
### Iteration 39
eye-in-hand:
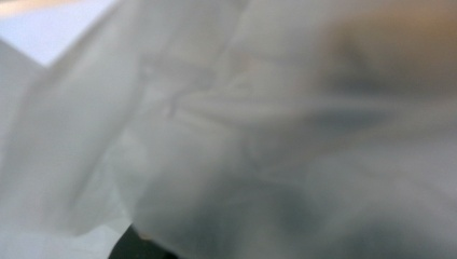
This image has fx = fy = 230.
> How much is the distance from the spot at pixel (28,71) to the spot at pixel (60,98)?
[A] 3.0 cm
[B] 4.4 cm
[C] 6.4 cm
[A] 3.0 cm

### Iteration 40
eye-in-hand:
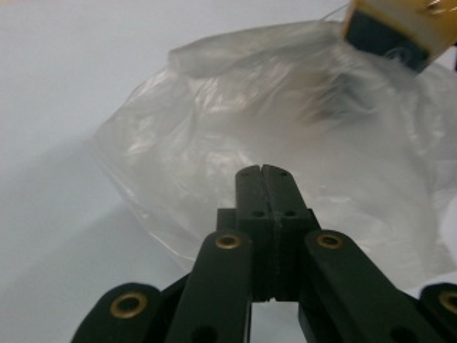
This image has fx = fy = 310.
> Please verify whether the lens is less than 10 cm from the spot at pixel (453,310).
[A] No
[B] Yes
[B] Yes
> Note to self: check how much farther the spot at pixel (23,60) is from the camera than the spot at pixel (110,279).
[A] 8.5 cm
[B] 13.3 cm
[A] 8.5 cm
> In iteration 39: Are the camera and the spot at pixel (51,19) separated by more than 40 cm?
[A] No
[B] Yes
[A] No
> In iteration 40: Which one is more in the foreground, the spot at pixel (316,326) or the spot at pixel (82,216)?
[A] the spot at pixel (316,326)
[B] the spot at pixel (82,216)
[A] the spot at pixel (316,326)
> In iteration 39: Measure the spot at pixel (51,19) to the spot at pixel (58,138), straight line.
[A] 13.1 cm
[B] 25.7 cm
[A] 13.1 cm
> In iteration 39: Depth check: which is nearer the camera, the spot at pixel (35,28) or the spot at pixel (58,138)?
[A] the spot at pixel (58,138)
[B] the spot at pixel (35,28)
[A] the spot at pixel (58,138)
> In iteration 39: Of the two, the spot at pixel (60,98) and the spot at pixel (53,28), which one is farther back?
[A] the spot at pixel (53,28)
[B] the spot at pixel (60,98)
[A] the spot at pixel (53,28)
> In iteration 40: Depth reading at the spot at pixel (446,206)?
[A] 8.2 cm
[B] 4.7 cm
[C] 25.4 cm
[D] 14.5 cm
[C] 25.4 cm
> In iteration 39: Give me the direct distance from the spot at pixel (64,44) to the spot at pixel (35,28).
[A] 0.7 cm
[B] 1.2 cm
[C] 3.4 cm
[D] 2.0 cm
[C] 3.4 cm
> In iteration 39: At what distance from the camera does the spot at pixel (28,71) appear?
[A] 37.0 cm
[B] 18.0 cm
[B] 18.0 cm
